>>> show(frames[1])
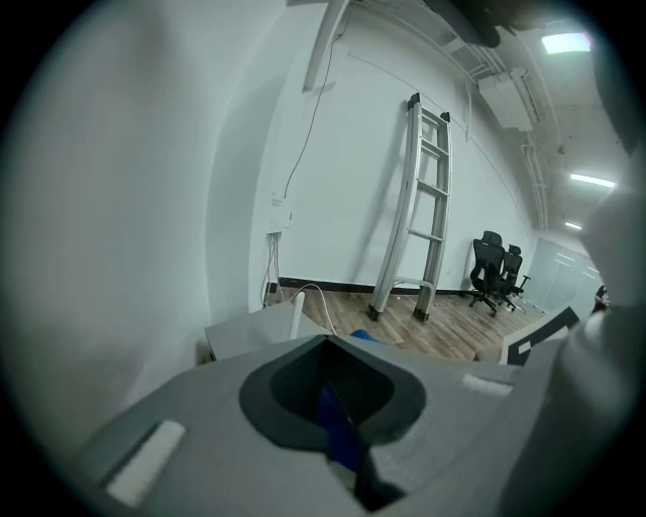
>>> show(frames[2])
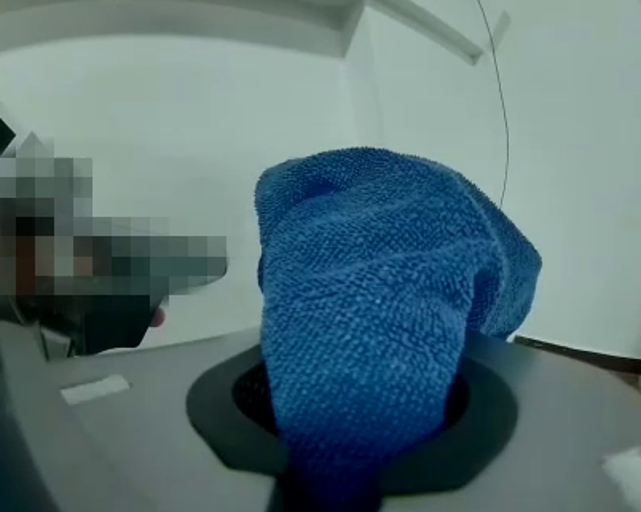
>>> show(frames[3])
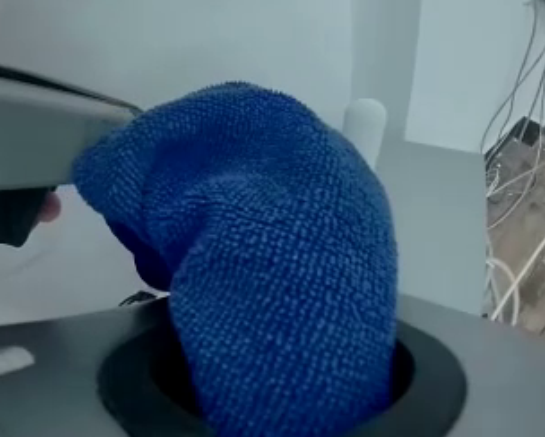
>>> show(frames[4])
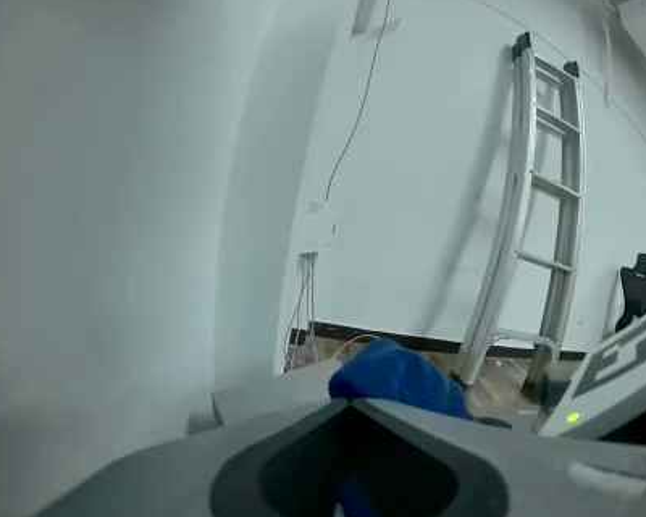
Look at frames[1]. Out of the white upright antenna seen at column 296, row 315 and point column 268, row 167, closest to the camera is the white upright antenna seen at column 296, row 315.
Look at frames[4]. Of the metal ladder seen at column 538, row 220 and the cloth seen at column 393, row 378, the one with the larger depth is the metal ladder.
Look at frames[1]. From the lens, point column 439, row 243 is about 100.2 centimetres away.
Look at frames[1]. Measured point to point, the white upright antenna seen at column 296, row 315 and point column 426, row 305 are 123.7 centimetres apart.
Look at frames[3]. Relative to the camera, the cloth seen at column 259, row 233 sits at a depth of 6.0 centimetres.
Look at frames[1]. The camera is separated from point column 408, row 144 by 91.1 centimetres.
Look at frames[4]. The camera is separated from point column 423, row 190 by 107.7 centimetres.
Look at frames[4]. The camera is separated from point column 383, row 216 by 109.7 centimetres.
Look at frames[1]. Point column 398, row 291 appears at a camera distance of 145.3 centimetres.
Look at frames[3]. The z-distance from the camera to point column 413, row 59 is 23.4 centimetres.
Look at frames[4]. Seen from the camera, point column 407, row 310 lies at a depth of 117.7 centimetres.
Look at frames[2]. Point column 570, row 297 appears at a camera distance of 72.3 centimetres.
